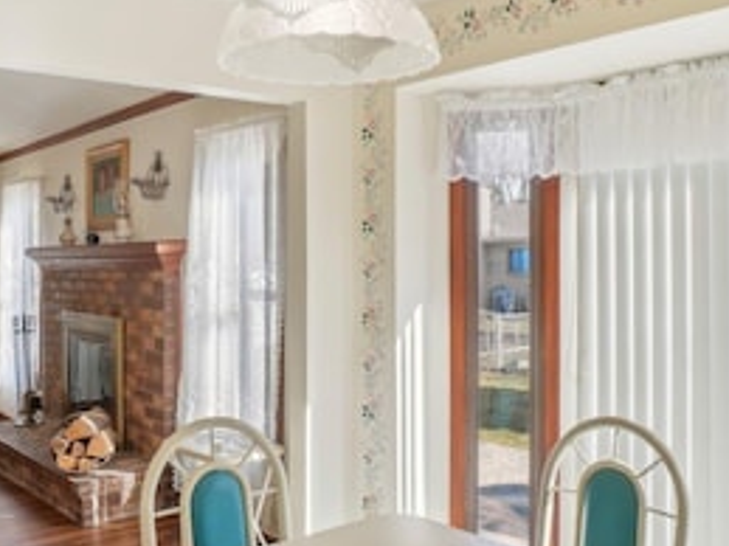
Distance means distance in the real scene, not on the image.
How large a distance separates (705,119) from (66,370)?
4.90 metres

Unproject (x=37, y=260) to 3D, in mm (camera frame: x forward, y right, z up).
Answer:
(6284, -2537, 99)

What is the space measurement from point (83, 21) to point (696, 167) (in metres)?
2.12

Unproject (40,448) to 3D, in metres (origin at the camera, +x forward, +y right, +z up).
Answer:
(5.15, -2.06, -1.12)

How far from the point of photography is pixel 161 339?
493 centimetres

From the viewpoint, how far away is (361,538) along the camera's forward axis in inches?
85.5

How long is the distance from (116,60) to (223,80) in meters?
0.42

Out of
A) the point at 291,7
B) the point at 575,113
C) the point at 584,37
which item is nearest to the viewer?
the point at 291,7

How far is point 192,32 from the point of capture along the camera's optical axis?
303cm

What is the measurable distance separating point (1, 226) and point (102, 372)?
276 cm

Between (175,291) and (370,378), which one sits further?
(175,291)

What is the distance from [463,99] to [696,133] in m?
0.90

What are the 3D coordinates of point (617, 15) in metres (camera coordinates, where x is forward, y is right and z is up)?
(2.53, 0.76, 0.78)

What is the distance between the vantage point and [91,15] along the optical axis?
2.77 m

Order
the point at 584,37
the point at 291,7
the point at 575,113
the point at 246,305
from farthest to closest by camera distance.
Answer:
the point at 246,305 > the point at 575,113 > the point at 584,37 > the point at 291,7

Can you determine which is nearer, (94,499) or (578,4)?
(578,4)

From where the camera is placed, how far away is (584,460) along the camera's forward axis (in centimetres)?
304

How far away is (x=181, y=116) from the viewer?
4968mm

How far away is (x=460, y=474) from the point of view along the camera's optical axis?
3528 mm

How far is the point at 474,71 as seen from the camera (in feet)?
9.89

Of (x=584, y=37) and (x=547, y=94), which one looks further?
(x=547, y=94)

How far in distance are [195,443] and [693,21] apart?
3.51 metres

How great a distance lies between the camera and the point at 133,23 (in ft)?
9.44
